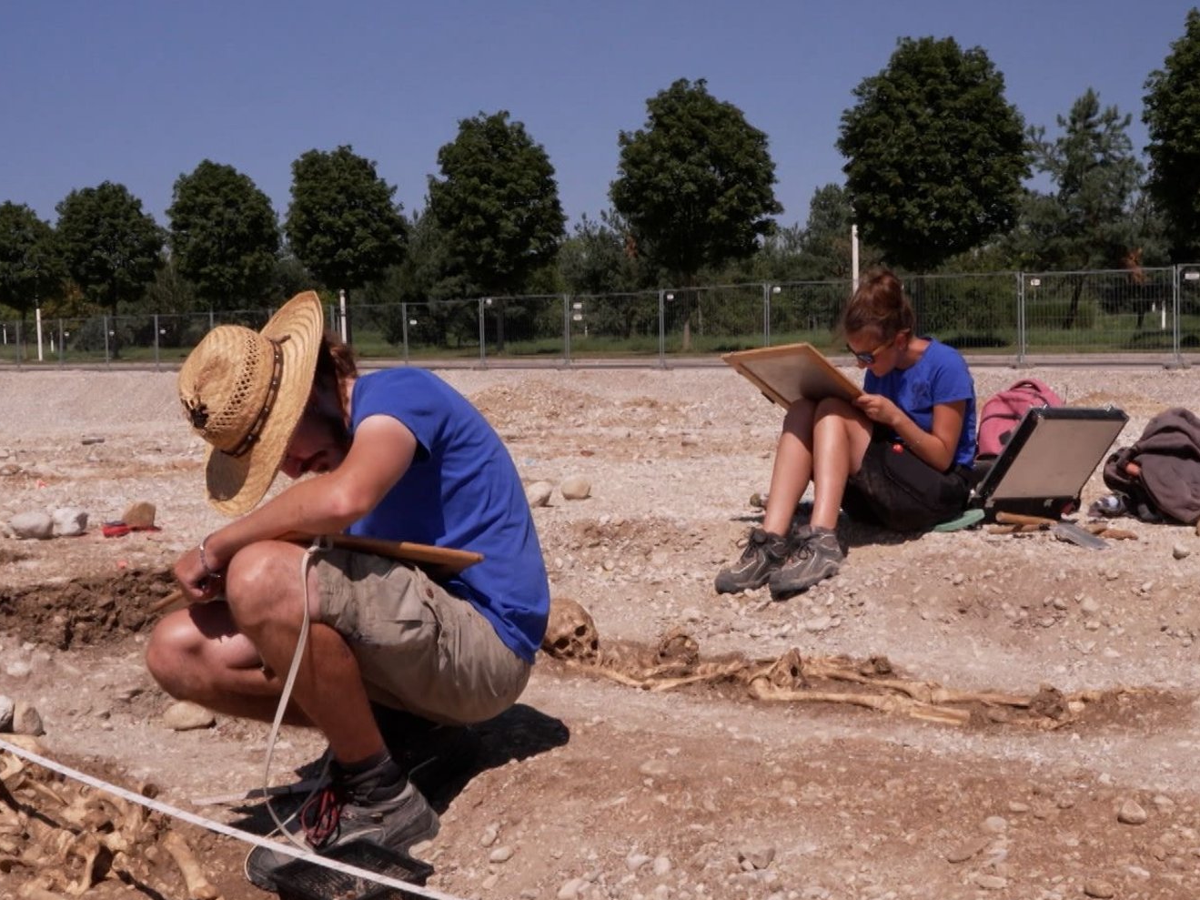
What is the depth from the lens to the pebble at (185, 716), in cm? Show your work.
Edge pixels: (162, 717), (216, 717)
Actual span across the line of sight ~ 19.3 cm
Span in pixels = 216 - 162 = 54 px
Focal length ~ 1610 px
Distance from the camera = focal length * actual span / span in pixels = 1610 * 19.3 / 54 = 575.4 cm
